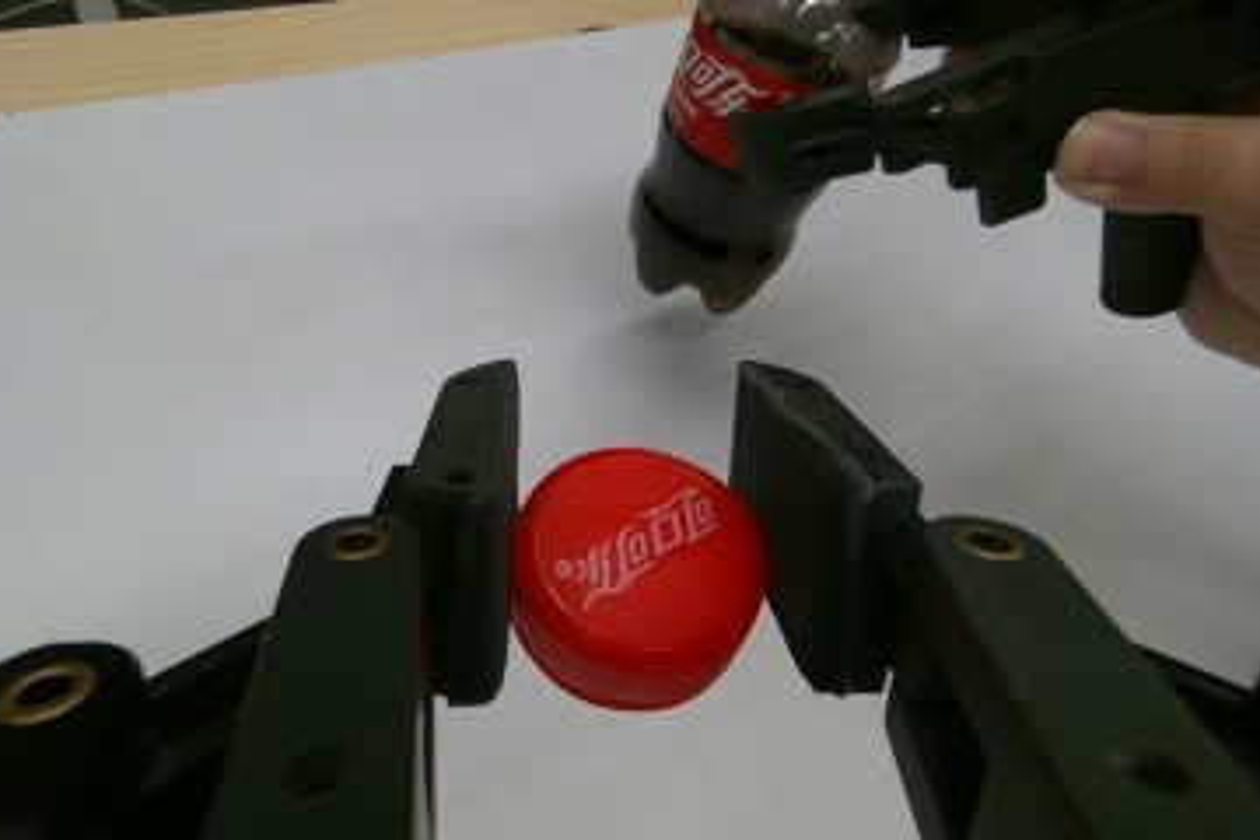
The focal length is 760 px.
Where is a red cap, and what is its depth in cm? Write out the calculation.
Position in the image: (638, 551)
Edge pixels: (638, 453), (638, 708)
Size in pixels = 708 - 453 = 255 px
Physical size ≈ 3.1 cm
Depth = focal length * physical size / size in pixels = 760 * 3.1 / 255 = 9.2 cm
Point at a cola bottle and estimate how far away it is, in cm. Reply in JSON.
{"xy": [771, 47], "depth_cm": 21.5}
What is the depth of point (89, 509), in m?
0.239
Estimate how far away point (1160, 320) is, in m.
0.429
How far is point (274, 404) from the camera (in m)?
0.274
